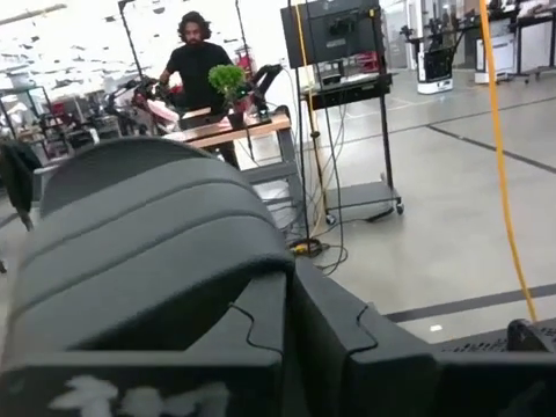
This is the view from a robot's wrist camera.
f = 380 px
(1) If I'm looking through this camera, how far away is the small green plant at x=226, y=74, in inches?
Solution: Roughly 94.6 in from the viewpoint.
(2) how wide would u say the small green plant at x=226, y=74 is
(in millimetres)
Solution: Somewhere near 203 mm.
